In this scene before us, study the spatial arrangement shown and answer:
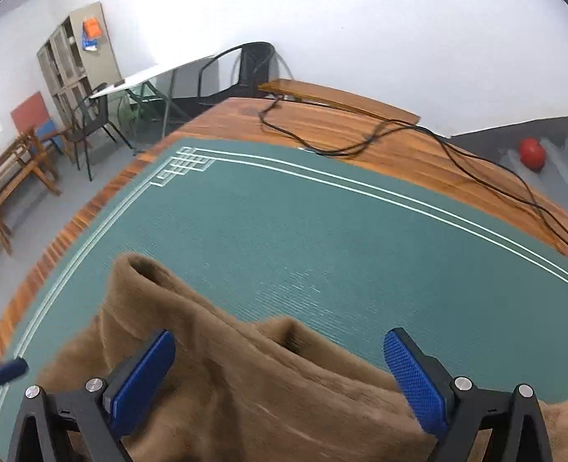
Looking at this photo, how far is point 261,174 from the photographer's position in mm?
263

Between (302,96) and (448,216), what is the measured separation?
135.4cm

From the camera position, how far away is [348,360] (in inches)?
5.17

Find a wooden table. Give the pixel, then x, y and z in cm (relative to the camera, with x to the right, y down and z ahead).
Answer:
(358, 129), at (10.8, -15.0, 34.2)

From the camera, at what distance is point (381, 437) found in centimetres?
8.8

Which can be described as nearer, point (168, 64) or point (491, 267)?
point (491, 267)

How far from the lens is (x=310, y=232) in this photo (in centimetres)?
20.6

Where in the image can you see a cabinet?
(71,59)

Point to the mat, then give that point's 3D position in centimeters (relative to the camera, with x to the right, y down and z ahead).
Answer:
(316, 229), at (2.7, -0.1, 20.9)

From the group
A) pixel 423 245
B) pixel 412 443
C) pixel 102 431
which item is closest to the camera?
pixel 102 431

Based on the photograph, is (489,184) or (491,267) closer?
(491,267)

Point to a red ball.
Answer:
[531, 152]

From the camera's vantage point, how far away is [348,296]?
0.546ft

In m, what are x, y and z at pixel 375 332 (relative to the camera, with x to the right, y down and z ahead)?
(0.059, 0.064, 0.147)

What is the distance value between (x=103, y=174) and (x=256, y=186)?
218.0 cm

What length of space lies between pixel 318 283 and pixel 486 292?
0.145 m

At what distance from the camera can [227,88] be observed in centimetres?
163.6

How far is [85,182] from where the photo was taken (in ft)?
5.678

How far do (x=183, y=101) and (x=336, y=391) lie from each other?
91.60 inches

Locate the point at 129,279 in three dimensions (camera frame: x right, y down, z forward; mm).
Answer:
(-88, 26, 125)

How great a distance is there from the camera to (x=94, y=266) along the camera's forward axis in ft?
0.644
